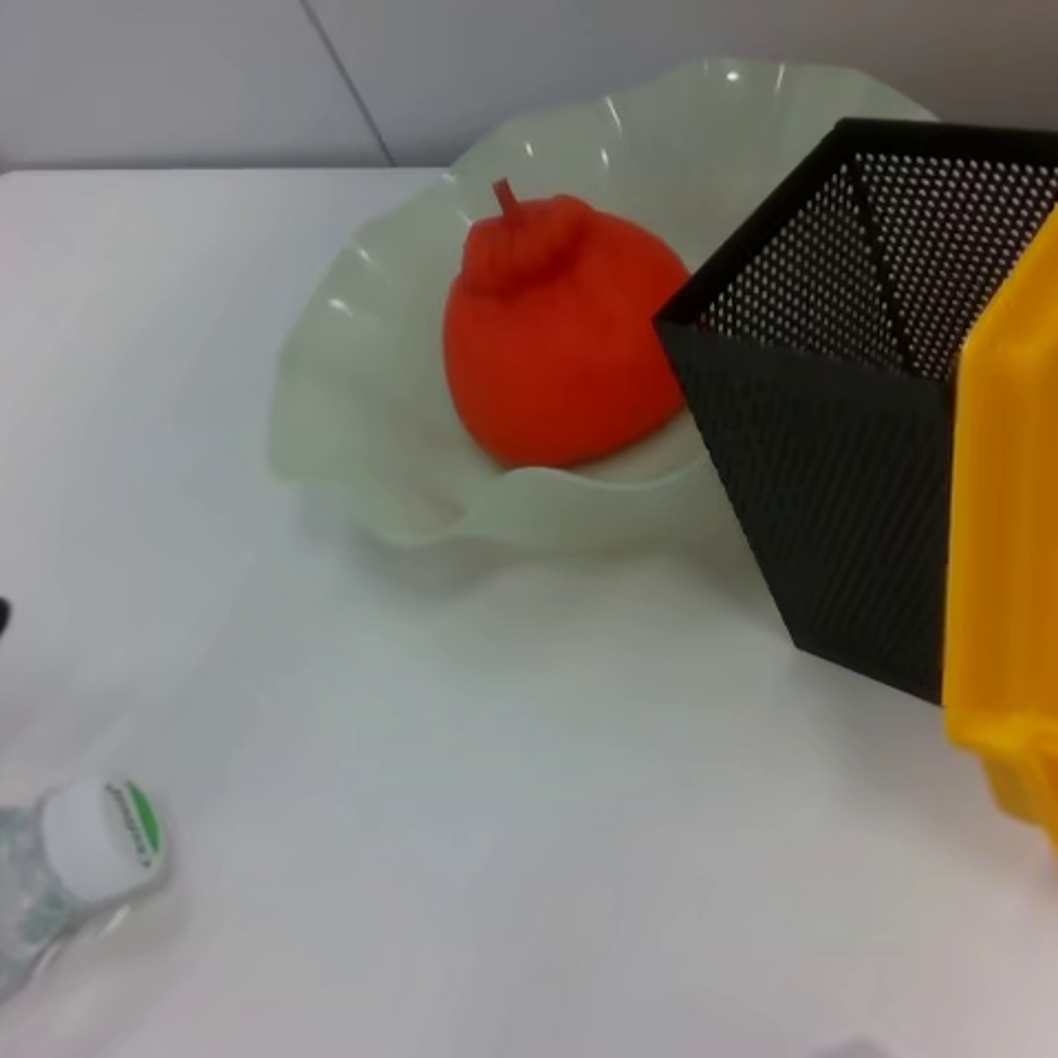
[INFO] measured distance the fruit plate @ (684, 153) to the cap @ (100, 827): 29.6 centimeters
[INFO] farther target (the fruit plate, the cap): The fruit plate
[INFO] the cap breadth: 2.9 centimeters
